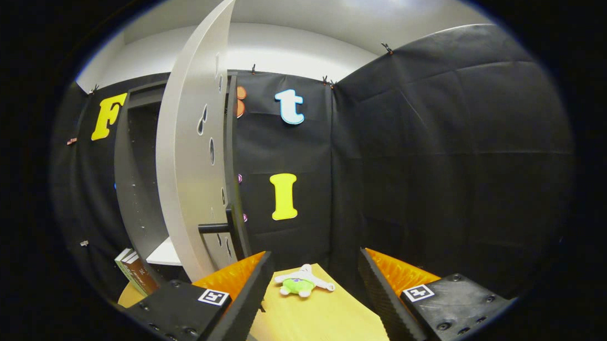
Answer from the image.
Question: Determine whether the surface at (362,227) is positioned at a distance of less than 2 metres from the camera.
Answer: Yes.

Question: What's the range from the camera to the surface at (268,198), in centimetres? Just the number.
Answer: 111.2

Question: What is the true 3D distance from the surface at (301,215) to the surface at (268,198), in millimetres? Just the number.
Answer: 265

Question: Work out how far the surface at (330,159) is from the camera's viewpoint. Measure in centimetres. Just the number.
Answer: 131.7

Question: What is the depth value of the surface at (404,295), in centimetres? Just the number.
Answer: 6.0

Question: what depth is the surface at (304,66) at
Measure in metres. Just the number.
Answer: 1.374

